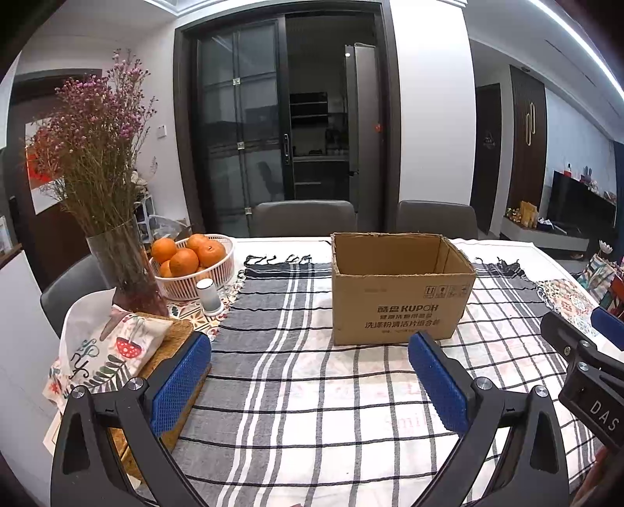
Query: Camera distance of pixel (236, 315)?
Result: Its depth is about 0.485 metres.
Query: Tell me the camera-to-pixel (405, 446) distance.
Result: Pixel (405, 446) sits about 0.232 metres away.
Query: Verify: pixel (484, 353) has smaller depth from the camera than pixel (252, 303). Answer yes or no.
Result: yes
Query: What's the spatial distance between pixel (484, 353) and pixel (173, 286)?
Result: Somewhere around 0.682 metres.
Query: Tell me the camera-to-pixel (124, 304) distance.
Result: 0.375 metres or so.
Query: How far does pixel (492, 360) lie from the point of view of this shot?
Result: Around 0.323 metres.
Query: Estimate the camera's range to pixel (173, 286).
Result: Close to 0.503 metres.
